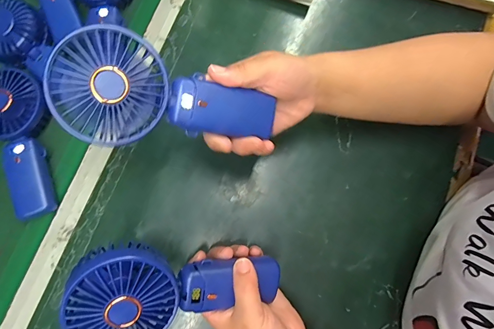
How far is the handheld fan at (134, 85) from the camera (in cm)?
25.9
